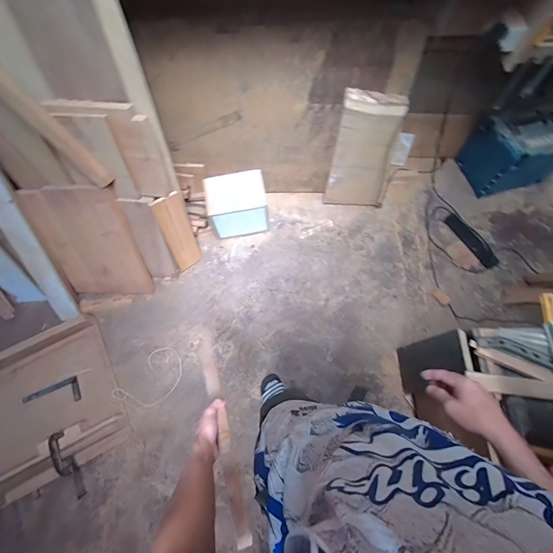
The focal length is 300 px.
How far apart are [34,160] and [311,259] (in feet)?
4.52

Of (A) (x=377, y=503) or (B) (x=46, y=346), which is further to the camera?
(B) (x=46, y=346)

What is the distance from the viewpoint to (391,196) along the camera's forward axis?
184.4 centimetres

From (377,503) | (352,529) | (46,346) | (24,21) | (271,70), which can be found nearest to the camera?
(352,529)

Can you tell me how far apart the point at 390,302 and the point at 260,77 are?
4.135 ft

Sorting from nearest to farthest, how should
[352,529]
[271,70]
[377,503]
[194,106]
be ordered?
[352,529]
[377,503]
[271,70]
[194,106]

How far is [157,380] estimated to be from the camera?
1.46 m

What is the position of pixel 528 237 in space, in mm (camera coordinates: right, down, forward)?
(1558, -239, 1836)

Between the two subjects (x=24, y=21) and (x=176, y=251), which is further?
(x=176, y=251)

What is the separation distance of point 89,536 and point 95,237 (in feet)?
4.37

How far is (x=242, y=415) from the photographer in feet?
4.65

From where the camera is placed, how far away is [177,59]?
4.095ft

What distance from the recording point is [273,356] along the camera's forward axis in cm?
151.1

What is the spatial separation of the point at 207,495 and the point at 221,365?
3.506 ft

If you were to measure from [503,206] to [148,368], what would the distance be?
2.33 m

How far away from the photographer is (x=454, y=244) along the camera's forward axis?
1.75m

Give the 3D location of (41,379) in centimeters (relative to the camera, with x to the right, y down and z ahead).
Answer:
(-118.4, 51.8, 150.1)

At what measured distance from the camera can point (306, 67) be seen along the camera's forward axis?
1.28 meters

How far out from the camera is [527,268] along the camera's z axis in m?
1.73

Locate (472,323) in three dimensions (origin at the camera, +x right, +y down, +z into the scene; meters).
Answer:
(0.989, 0.237, 1.503)

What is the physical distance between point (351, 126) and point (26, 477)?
2203mm

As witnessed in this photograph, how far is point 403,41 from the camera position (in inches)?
48.57

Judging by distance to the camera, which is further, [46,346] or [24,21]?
[46,346]
